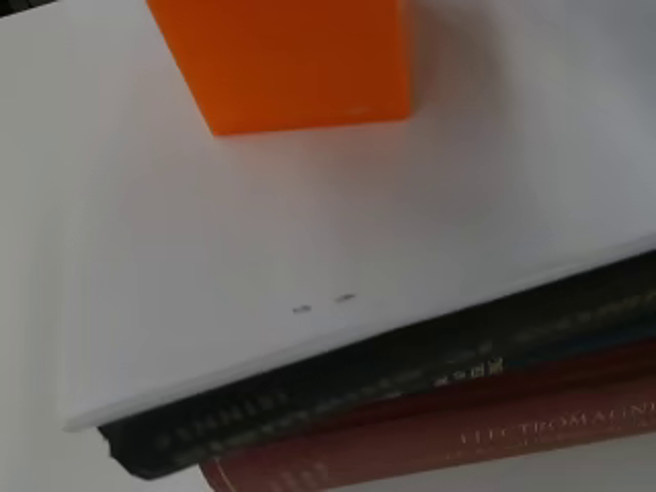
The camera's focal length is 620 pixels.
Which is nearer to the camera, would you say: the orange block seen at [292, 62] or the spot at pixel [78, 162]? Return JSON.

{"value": "orange block seen at [292, 62]"}

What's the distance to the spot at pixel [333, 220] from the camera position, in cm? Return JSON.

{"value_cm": 14.1}

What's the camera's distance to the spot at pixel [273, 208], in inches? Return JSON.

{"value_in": 5.8}

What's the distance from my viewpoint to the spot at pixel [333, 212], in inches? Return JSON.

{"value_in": 5.6}

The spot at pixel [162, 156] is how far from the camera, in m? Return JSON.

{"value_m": 0.164}

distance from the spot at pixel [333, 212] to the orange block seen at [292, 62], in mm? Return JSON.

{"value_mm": 35}

